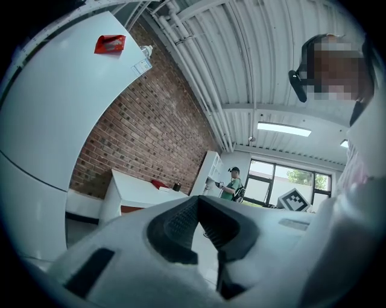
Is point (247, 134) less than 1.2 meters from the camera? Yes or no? No.
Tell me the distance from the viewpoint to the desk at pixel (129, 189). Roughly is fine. 0.63 meters.
